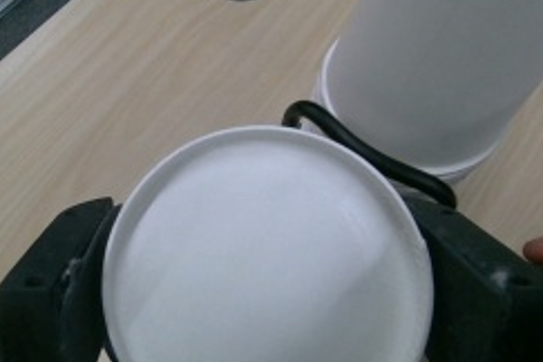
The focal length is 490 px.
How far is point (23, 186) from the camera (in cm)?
30.0
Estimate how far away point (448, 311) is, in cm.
8.0
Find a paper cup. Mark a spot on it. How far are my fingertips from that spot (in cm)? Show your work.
Where the fingertips would meet: at (252, 229), depth ~ 11.2 cm
Paper cup: at (269, 269), depth ~ 8.3 cm
Ahead = object depth - fingertip depth = 8.3 - 11.2 = -2.9 cm
Right of the fingertips ~ 0.0 cm
Down from the fingertips ~ 0.5 cm
Straight-line distance = sqrt(ahead**2 + right**2 + down**2) = sqrt((-2.9)**2 + 0.0**2 + 0.5**2) = 2.9 cm
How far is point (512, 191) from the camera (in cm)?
29.4
